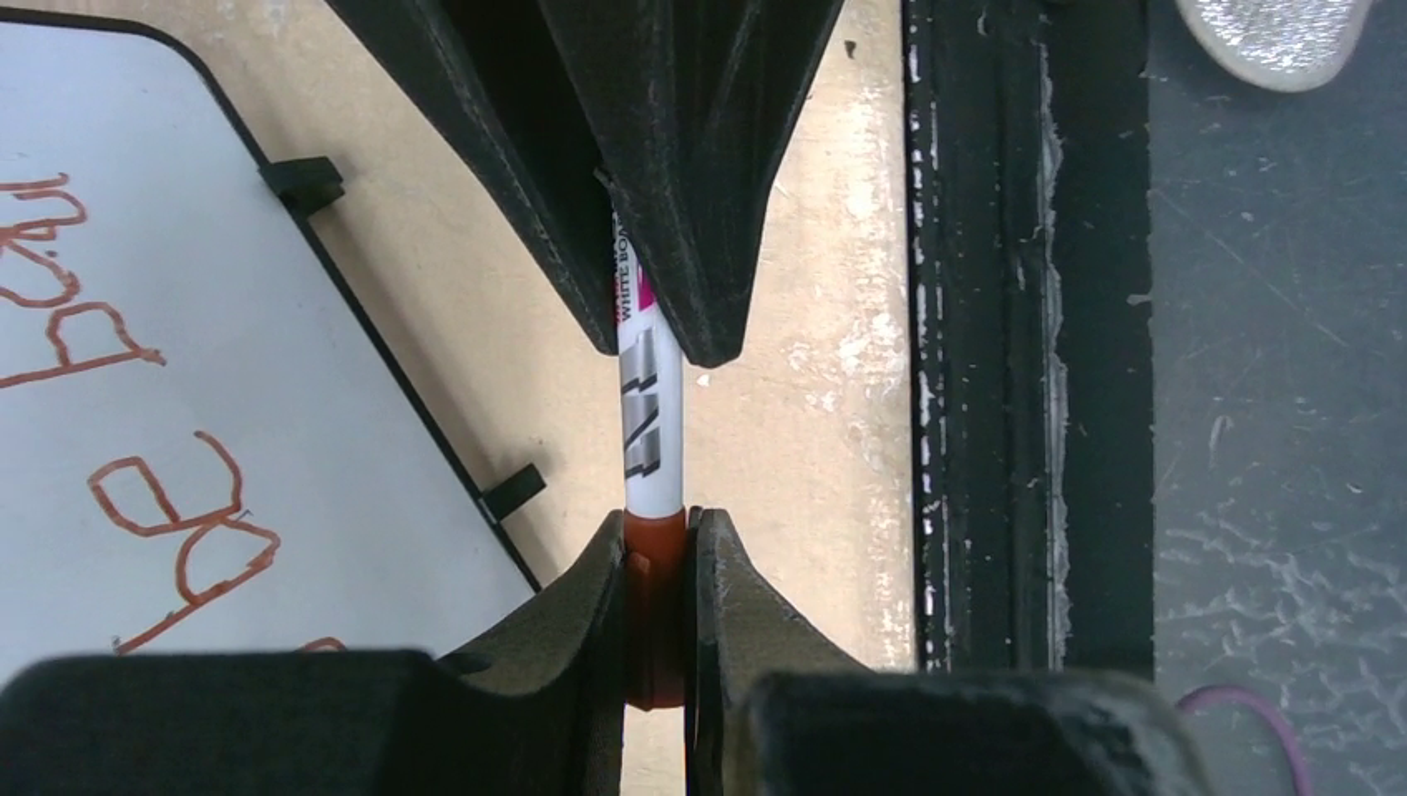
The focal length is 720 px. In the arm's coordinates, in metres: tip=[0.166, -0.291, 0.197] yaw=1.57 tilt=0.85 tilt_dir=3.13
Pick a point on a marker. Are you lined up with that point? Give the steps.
Marker: at (652, 360)
Spot straight below the gripper: (689, 466)
Gap right in the image ~ -0.003 m
Gap up in the image ~ 0.031 m
Image right, in the arm's axes = (cos(yaw), sin(yaw)) = (cos(1.57), sin(1.57)) = (0.001, 1.000)
Image up, in the arm's axes = (-sin(yaw), cos(yaw)) = (-1.000, 0.001)
Move = gap right * image right + gap up * image up = -0.003 * (0.001, 1.000) + 0.031 * (-1.000, 0.001) = (-0.031, -0.003) m
Goal = tip + move = (0.166, -0.291) + (-0.031, -0.003) = (0.135, -0.294) m
Length of the move = sqrt((-0.031)**2 + (-0.003)**2) = 0.031 m
Lined up (within 0.02 m)? 0.031 >= 0.02, so no
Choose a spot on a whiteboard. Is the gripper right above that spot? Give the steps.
Whiteboard: at (241, 509)
Spot straight below the gripper: (689, 466)
Gap right in the image ~ -0.145 m
Gap up in the image ~ -0.008 m
Image right, in the arm's axes = (cos(yaw), sin(yaw)) = (cos(1.57), sin(1.57)) = (0.001, 1.000)
Image up, in the arm's axes = (-sin(yaw), cos(yaw)) = (-1.000, 0.001)
Move = gap right * image right + gap up * image up = -0.145 * (0.001, 1.000) + (-0.008) * (-1.000, 0.001) = (0.008, -0.145) m
Goal = tip + move = (0.166, -0.291) + (0.008, -0.145) = (0.174, -0.436) m
Length of the move = sqrt(0.008**2 + (-0.145)**2) = 0.145 m
Lined up (within 0.02 m)? 0.145 >= 0.02, so no
